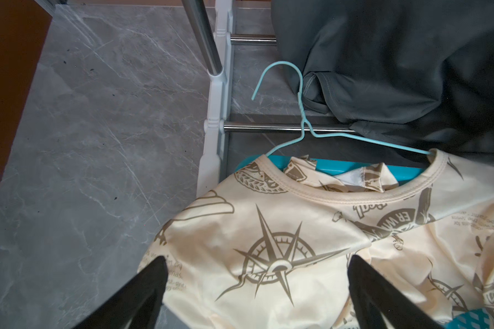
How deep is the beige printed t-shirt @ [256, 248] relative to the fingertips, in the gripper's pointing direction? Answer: Approximately 0.062 m.
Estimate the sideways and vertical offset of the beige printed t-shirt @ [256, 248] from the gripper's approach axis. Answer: 0.003 m left, 0.063 m down.
